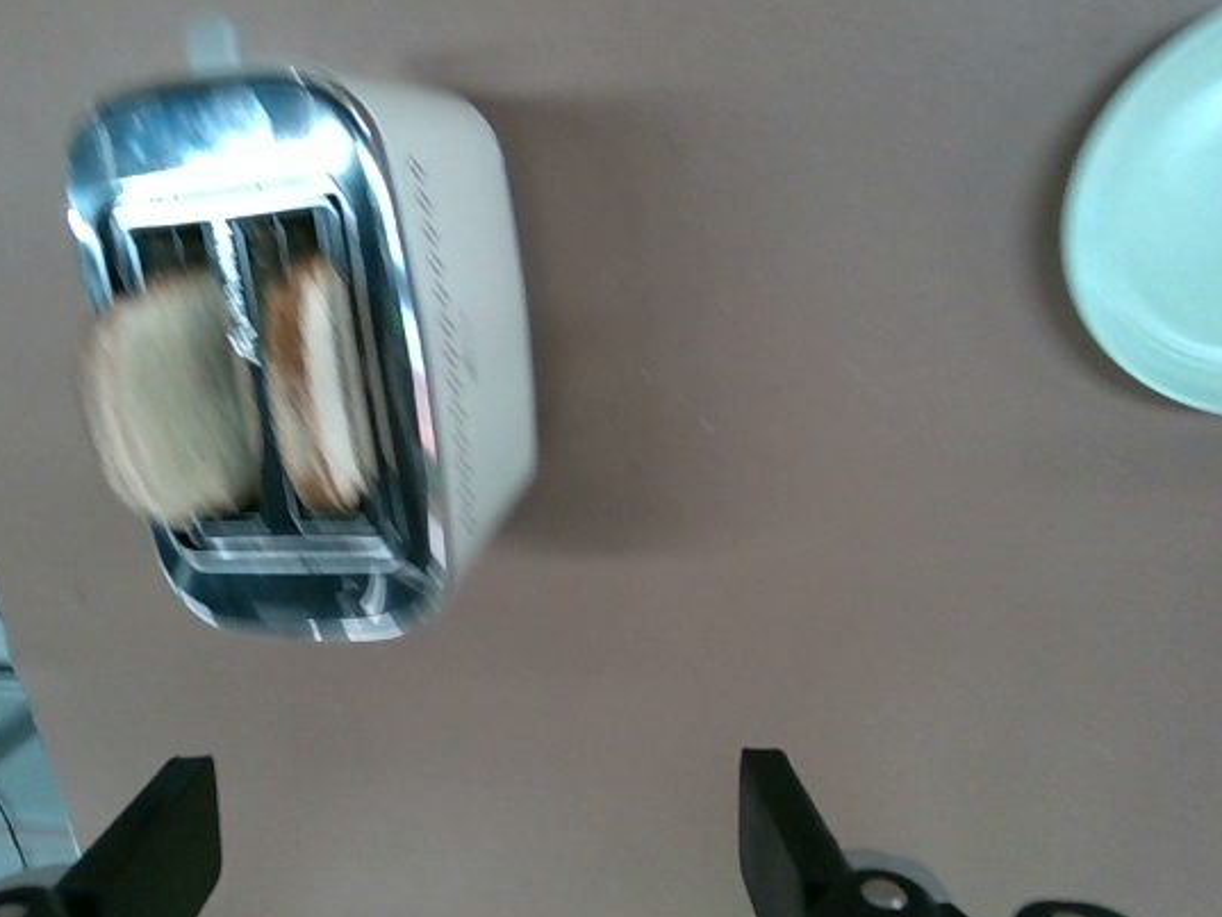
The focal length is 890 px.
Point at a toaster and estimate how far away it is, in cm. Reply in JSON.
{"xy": [230, 174], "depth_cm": 34.7}
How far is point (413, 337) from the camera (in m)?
0.357
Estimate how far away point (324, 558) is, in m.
0.396
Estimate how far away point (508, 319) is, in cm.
47.1
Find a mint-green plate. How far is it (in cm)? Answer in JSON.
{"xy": [1161, 208], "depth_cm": 43.1}
